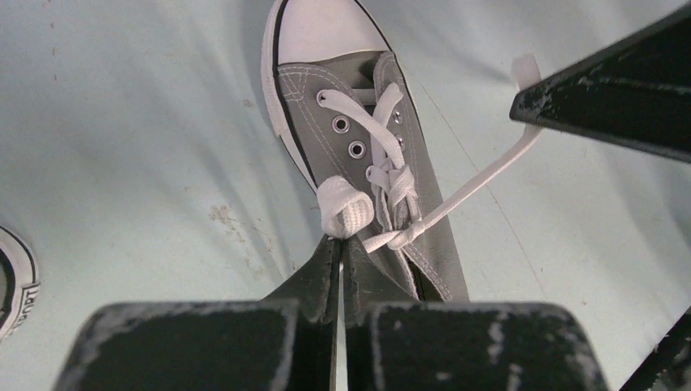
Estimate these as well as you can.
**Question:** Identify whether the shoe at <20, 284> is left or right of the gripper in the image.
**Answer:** left

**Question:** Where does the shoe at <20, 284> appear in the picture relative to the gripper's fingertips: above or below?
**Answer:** below

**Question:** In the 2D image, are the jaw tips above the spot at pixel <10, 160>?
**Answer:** no

